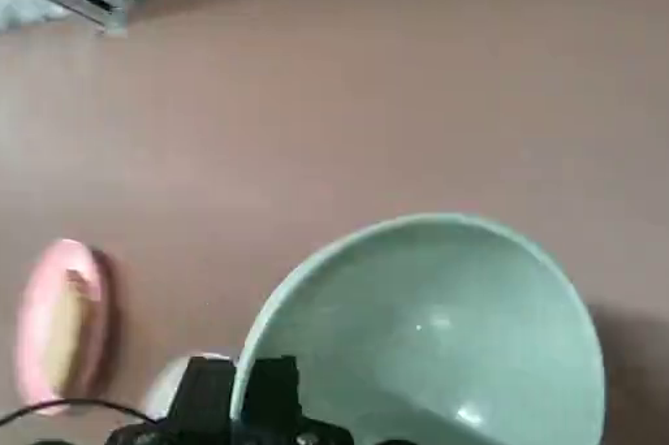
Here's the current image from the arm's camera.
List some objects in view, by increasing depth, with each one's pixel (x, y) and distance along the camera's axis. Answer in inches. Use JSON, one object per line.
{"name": "beige bread piece", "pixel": [72, 310], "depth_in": 19.8}
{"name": "pink oval plate", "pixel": [46, 283], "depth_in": 24.3}

